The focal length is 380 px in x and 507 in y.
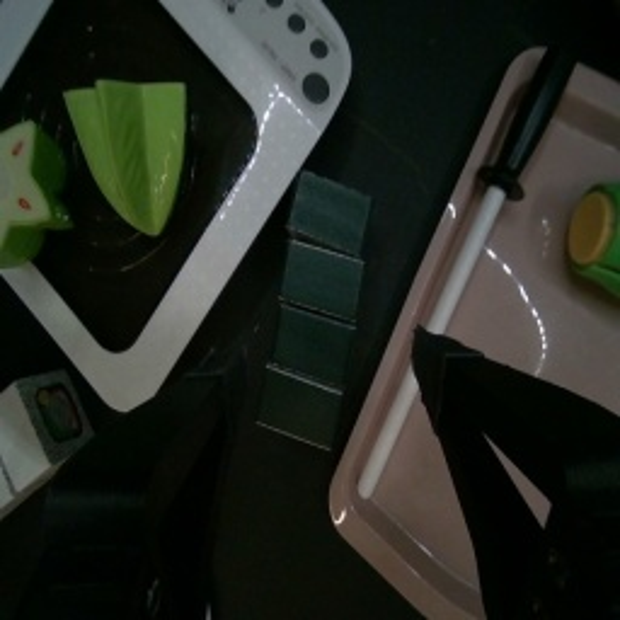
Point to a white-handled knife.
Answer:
[475,250]

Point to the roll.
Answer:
(599, 226)

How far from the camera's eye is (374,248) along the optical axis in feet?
0.87
